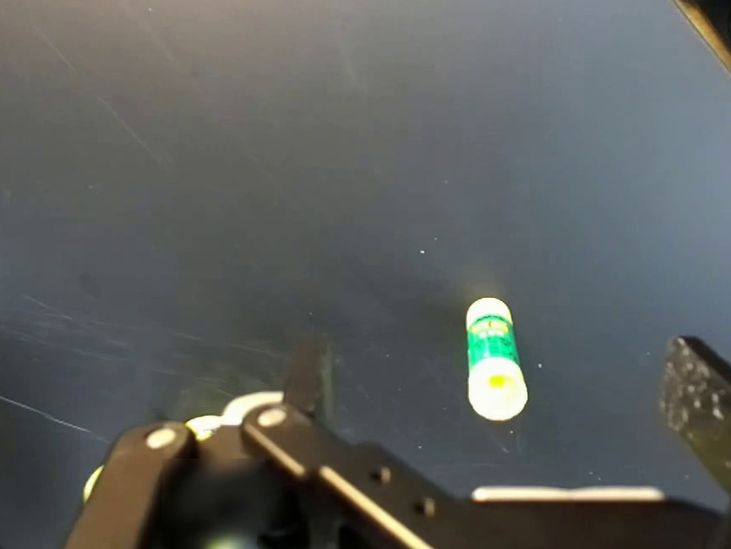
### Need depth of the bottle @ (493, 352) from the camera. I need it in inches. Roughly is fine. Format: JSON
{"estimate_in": 14}

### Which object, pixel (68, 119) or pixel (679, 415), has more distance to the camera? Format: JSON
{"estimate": "pixel (68, 119)"}

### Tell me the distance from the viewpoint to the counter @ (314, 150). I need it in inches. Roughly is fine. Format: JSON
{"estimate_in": 17}

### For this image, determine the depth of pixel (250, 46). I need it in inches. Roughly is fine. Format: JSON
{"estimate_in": 16}

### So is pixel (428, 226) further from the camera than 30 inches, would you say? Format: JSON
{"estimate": false}

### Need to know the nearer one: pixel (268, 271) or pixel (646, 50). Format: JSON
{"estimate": "pixel (646, 50)"}

